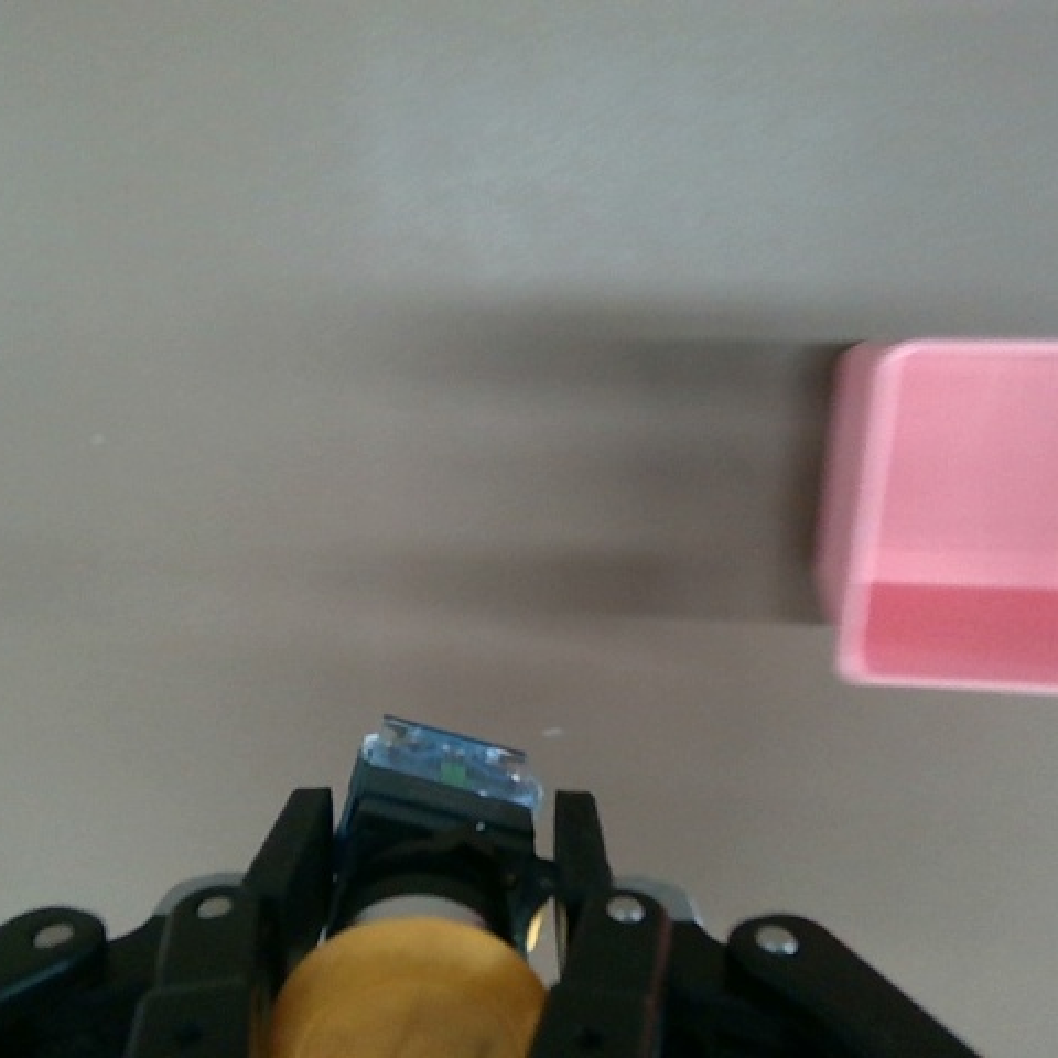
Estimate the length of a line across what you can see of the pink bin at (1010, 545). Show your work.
True size ≈ 12.4 cm
Edges: (1009, 688), (1015, 342)
Size in the image = √((1015 - 1009)² + (688 - 342)²) = 346 px
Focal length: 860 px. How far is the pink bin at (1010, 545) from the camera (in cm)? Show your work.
Distance from the camera = focal length × true size / size in the image = 860 × 12.4 / 346 = 30.8 cm
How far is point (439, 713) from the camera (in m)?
0.379
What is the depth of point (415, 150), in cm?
30.9
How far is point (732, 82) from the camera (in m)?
0.291
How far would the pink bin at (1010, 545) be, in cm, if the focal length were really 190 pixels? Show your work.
Distance from the camera = focal length × true size / size in the image = 190 × 12.4 / 346 = 6.8 cm
